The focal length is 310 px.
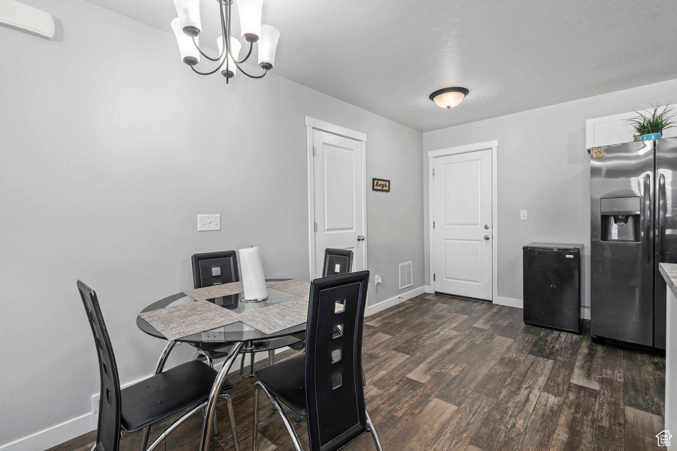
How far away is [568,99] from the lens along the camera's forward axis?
133 inches

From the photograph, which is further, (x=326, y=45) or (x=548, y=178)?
(x=548, y=178)

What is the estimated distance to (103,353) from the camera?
1.13 meters

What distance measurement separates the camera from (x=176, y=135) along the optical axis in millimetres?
2145

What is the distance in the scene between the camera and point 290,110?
2.86 meters

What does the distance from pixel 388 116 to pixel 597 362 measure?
324cm

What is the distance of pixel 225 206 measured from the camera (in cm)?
241

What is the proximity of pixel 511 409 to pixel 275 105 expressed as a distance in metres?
2.89

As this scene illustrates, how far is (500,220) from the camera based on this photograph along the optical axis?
3990 millimetres

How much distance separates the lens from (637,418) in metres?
1.79

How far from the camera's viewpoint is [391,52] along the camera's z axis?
236 cm

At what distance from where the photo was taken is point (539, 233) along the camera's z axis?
12.1 ft

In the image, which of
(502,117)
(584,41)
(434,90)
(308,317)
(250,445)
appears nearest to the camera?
(308,317)

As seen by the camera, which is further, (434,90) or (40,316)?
(434,90)

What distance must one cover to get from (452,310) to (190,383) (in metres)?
3.25

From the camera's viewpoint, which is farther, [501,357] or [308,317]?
[501,357]

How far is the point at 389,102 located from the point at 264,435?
324cm

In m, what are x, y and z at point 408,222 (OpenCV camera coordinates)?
(1.00, -0.04, 4.38)

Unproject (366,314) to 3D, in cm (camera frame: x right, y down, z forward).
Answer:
(35, 108, 374)

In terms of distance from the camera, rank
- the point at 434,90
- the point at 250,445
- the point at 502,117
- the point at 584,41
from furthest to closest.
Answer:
the point at 502,117
the point at 434,90
the point at 584,41
the point at 250,445

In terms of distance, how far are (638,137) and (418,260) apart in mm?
2726

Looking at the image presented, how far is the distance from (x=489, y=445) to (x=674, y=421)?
77 centimetres

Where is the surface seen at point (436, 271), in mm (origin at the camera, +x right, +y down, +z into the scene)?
(1486, 697, 4637)
